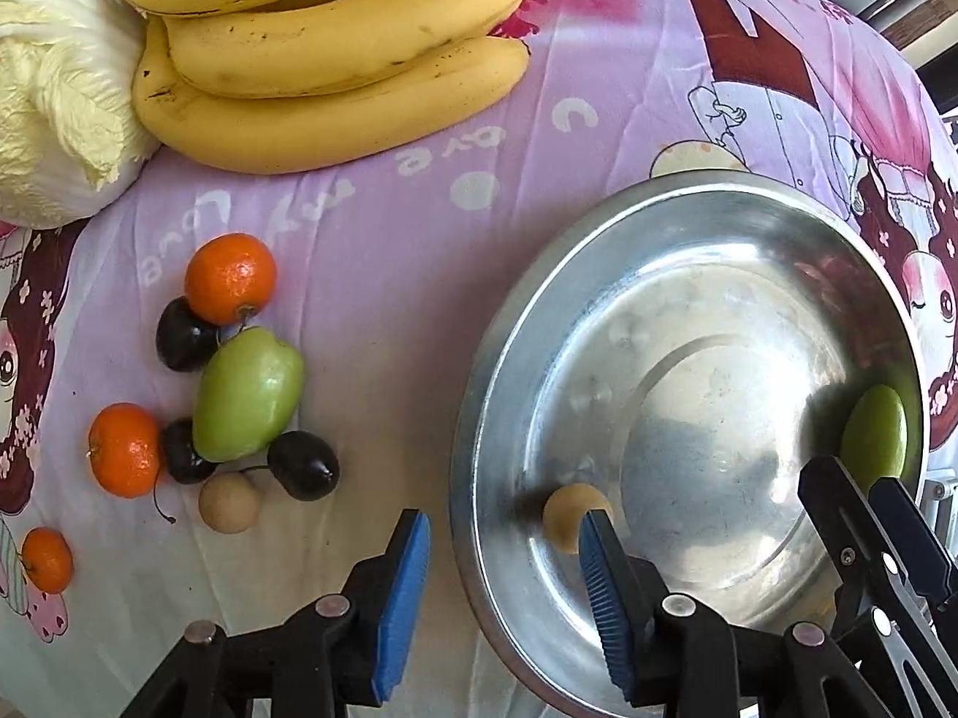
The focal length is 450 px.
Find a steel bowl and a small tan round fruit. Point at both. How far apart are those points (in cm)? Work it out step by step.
Steel bowl: at (695, 342), depth ≈ 15.8 cm
Small tan round fruit: at (573, 500), depth ≈ 14.6 cm
Difference across the image ≈ 7.5 cm
Depth difference = 15.8 - 14.6 = 1.2 cm
Distance = sqrt(difference across the image^2 + depth difference^2) = sqrt(7.5^2 + 1.2^2) = 7.6 cm
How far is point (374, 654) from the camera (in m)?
0.067
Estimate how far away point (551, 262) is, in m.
0.130
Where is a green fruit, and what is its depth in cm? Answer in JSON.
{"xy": [253, 382], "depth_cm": 13.8}
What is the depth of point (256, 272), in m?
0.144
